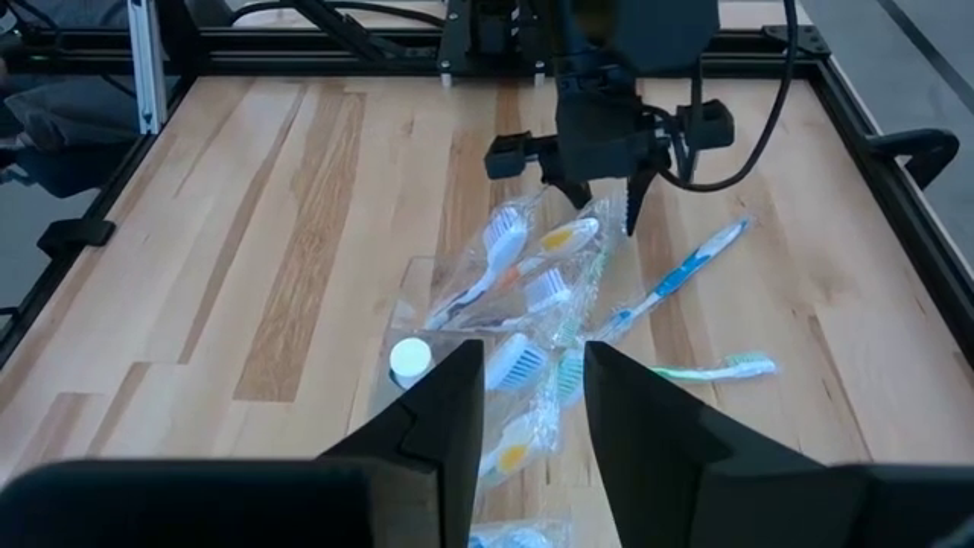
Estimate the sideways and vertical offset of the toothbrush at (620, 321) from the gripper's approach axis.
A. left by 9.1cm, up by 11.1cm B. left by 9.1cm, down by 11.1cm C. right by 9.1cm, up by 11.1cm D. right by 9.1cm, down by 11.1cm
D. right by 9.1cm, down by 11.1cm
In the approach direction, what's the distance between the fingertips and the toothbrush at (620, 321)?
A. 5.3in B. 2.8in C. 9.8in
C. 9.8in
